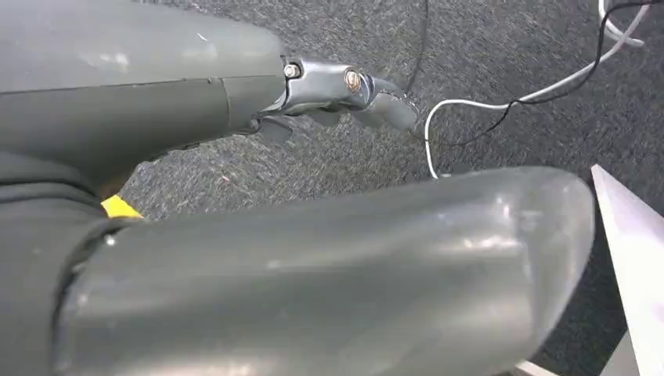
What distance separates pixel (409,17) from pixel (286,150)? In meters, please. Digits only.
0.445
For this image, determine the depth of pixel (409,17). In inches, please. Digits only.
32.2
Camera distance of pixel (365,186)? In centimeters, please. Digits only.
78.7
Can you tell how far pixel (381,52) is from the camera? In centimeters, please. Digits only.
80.5
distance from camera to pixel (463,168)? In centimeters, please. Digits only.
79.5
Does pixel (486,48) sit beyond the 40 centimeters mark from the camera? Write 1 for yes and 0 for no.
1
